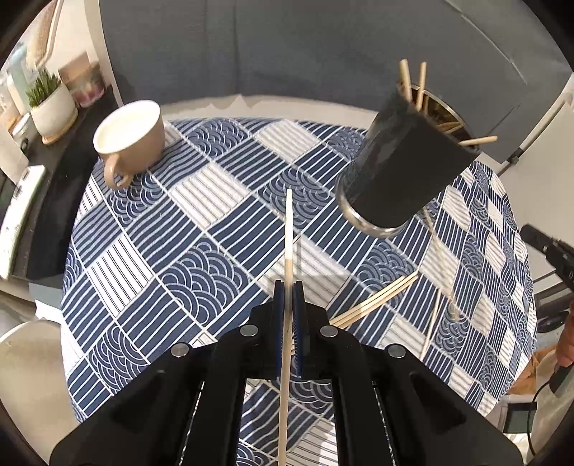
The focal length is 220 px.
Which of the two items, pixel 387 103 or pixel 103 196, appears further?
pixel 103 196

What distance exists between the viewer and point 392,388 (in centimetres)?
4.9

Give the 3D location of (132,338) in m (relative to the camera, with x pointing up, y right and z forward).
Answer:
(-0.109, -0.160, 0.168)

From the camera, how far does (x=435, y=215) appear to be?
30.6 cm

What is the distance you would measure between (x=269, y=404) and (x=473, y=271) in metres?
0.369

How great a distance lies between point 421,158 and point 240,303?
0.215 metres

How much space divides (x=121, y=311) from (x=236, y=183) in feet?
0.667

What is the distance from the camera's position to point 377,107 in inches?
14.84

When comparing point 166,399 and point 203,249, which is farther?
point 203,249

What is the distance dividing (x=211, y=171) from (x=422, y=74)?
27.3 cm

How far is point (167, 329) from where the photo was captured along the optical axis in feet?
0.594

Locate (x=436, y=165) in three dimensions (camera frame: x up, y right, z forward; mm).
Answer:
(59, 130, 153)

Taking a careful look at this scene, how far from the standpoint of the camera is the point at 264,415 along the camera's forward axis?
0.161m

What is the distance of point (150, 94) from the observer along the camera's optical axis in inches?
11.28

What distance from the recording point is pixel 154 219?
225mm

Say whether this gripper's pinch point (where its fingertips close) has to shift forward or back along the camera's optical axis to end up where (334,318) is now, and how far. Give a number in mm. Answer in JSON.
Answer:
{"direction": "forward", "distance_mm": 84}

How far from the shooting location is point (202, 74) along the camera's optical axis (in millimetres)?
281

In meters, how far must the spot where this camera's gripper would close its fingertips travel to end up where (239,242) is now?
0.117

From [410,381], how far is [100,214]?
1.089ft

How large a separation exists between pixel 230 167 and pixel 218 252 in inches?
4.61

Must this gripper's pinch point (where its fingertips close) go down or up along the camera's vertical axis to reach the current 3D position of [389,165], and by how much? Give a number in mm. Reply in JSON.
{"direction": "up", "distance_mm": 99}

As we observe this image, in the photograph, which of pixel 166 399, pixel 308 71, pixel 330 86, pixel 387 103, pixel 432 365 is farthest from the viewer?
pixel 330 86

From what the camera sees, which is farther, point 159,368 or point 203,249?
point 203,249

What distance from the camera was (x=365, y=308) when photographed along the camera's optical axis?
8.80 inches

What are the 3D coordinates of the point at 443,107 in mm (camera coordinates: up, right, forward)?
(143, 177, 171)

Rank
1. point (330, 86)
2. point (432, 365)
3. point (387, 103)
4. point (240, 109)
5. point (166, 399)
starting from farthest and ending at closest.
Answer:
point (240, 109)
point (330, 86)
point (432, 365)
point (387, 103)
point (166, 399)

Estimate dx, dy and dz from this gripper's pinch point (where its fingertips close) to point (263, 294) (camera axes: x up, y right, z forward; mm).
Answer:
(-27, -23, 85)
